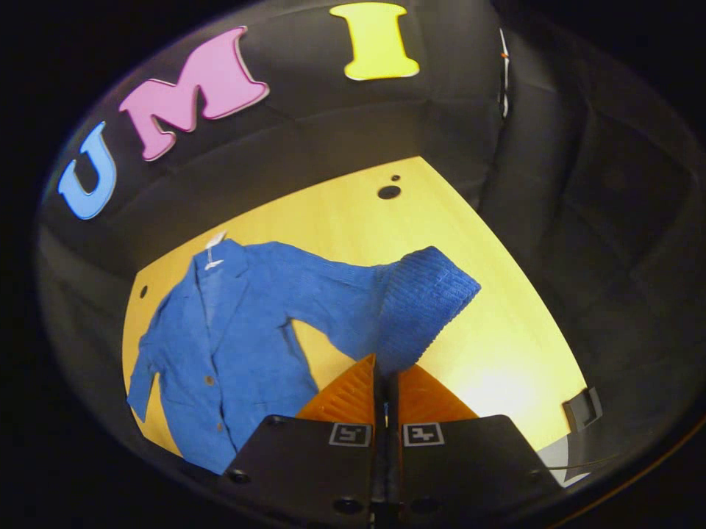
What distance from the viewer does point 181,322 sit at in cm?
43.9

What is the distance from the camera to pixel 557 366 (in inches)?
7.77

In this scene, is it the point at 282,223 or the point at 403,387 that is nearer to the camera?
the point at 403,387

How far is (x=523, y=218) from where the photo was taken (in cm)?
63.0

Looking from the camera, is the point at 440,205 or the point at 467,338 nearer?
the point at 467,338

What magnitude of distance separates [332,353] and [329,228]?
287 millimetres

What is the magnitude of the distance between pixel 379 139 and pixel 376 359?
1.929 feet

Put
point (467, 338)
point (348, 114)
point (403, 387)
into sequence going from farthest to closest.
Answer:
1. point (348, 114)
2. point (467, 338)
3. point (403, 387)

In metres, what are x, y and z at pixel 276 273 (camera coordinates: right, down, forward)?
(-0.150, 0.019, 0.442)

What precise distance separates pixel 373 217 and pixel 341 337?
0.922 ft

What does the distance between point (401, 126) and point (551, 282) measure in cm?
77.4

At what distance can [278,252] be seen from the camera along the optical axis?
47.5 cm

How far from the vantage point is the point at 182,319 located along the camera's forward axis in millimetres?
445

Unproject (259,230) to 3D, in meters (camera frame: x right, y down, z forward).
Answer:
(-0.236, -0.098, 0.558)

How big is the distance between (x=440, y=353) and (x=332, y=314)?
176 mm

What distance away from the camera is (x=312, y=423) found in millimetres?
66

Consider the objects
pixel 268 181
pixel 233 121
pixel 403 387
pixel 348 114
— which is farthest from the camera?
pixel 268 181

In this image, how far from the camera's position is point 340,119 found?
17.96 inches

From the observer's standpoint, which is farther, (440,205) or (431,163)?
(431,163)

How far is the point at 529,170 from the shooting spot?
1.638ft

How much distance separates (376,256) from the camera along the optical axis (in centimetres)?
40.8

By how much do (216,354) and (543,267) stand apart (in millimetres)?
998

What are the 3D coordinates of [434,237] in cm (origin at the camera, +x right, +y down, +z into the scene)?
(14.4, -5.5, 39.9)
